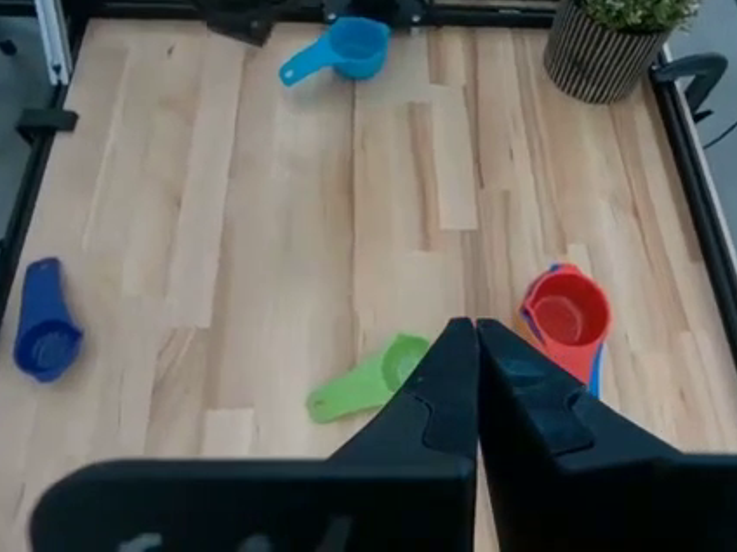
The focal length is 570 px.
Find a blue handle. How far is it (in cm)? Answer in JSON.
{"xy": [49, 334], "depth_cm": 51.7}
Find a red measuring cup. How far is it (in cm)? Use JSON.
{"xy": [565, 309], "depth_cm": 54.6}
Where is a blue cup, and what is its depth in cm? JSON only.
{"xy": [350, 47], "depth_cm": 68.1}
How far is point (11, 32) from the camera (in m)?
1.700
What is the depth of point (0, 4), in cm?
68.6
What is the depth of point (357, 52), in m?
0.682
